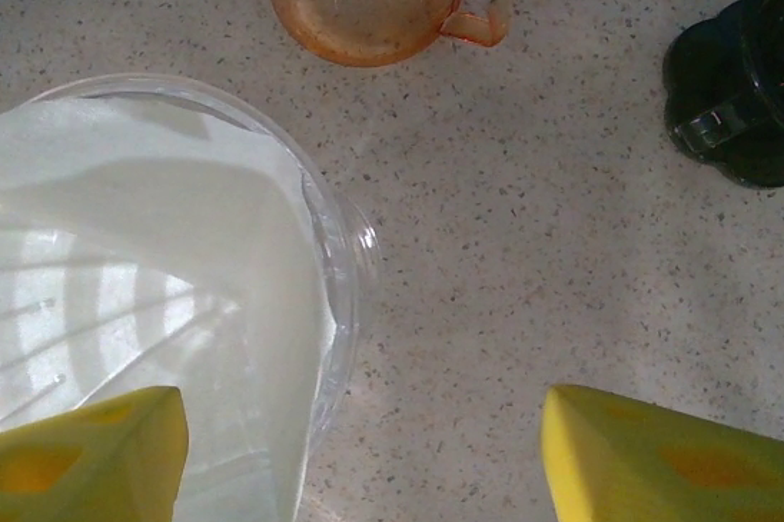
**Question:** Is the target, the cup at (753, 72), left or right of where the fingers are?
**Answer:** For the cup at (753, 72), it's right.

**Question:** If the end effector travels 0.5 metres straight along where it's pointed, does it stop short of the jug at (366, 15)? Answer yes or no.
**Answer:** No.

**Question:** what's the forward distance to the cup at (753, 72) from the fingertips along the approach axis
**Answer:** Something like 141 millimetres.

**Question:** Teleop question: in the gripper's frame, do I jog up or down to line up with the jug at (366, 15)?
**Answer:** The gripper should go up.

